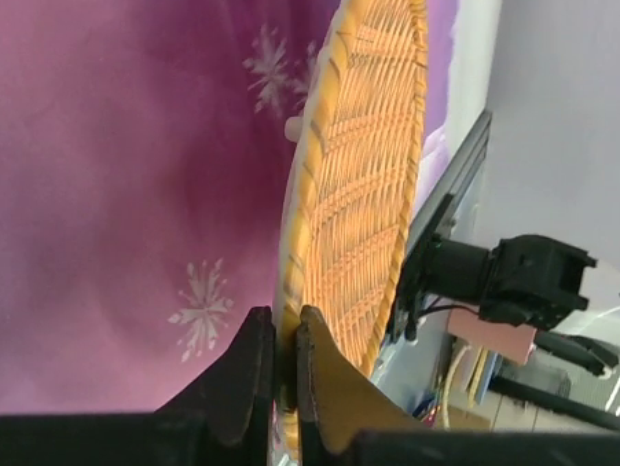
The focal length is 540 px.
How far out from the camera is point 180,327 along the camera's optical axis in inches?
7.75

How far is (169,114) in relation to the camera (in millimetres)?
164

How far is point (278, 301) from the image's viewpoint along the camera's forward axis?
0.411ft

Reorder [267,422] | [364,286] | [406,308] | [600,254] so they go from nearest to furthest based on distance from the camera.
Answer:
[267,422] < [364,286] < [406,308] < [600,254]

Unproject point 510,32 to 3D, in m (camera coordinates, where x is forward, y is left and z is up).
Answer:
(0.708, -0.257, 0.257)

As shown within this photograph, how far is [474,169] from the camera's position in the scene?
0.764 metres

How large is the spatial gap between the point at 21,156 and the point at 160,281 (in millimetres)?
68

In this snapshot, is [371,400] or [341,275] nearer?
[371,400]

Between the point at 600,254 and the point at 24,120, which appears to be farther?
the point at 600,254

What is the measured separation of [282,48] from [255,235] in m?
0.077

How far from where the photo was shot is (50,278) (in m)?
0.137

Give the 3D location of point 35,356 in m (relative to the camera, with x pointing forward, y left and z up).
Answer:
(0.138, 0.073, -0.033)

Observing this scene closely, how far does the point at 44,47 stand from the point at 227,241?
0.105 metres

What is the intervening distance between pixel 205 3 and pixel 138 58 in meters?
0.034

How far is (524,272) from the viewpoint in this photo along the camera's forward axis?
1.666ft

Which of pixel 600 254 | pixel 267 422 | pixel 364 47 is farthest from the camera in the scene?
pixel 600 254

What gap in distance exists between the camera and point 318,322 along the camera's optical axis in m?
0.128

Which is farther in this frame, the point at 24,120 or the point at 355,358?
the point at 355,358

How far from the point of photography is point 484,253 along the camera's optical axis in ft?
1.823

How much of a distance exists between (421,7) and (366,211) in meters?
0.083

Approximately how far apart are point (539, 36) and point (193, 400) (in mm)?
741

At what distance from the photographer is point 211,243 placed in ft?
0.659

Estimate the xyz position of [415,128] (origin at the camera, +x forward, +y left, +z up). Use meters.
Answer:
(0.257, -0.049, 0.049)
